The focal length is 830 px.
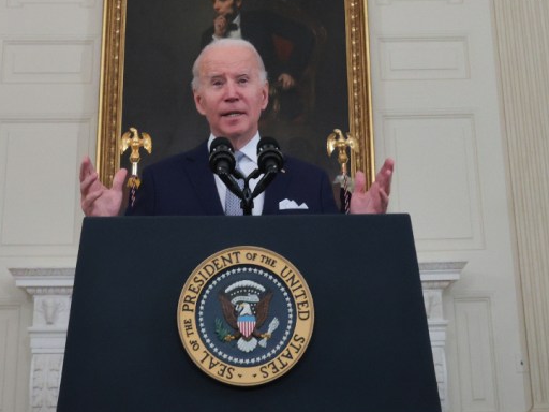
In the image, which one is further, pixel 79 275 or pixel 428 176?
pixel 428 176

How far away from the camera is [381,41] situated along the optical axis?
211 inches

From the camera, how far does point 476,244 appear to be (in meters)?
5.00

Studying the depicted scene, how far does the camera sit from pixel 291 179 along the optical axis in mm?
2944

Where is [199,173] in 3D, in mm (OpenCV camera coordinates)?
(-279, -122, 3101)

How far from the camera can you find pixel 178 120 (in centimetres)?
513

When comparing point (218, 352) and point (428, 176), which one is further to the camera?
point (428, 176)

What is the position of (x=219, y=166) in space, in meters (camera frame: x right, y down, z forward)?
(-0.13, -0.10, 2.02)

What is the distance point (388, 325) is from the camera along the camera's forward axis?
5.68 ft

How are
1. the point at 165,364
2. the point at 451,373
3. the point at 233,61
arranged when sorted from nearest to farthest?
1. the point at 165,364
2. the point at 233,61
3. the point at 451,373

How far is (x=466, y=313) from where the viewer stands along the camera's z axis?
490cm

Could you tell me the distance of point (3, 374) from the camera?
474cm

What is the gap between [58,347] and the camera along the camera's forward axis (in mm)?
4559

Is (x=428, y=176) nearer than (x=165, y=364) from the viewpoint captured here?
No

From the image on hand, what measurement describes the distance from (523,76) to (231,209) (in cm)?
298

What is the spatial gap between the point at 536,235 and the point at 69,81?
3044 mm

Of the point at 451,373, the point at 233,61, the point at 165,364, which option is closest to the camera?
the point at 165,364

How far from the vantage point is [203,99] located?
123 inches

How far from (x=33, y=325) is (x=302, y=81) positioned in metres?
2.18

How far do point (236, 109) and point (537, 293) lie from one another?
2595mm

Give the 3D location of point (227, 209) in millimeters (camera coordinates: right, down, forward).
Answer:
(-168, 13, 2995)

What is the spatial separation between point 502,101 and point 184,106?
2.00 m

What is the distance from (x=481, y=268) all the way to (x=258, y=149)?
312 cm
